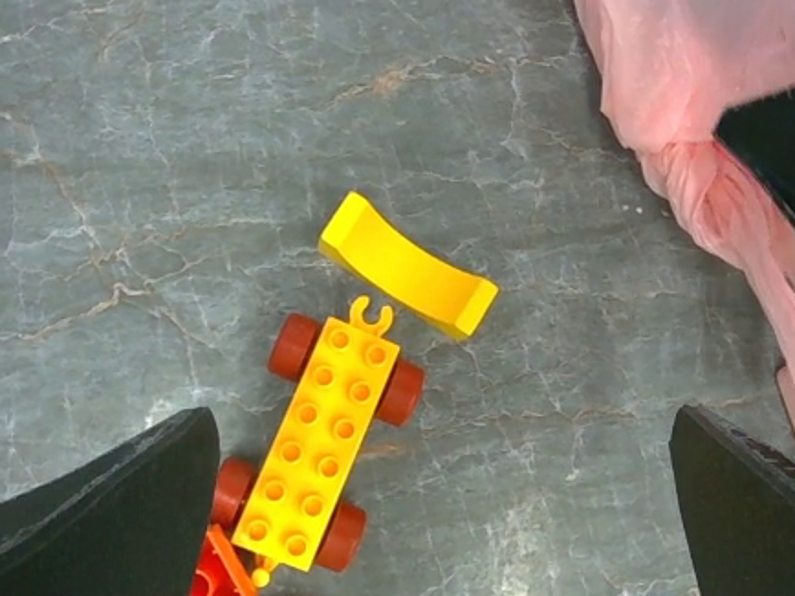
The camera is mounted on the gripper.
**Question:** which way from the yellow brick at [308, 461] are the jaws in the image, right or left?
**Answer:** Right.

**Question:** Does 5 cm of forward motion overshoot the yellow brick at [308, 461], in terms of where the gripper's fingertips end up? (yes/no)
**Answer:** No.

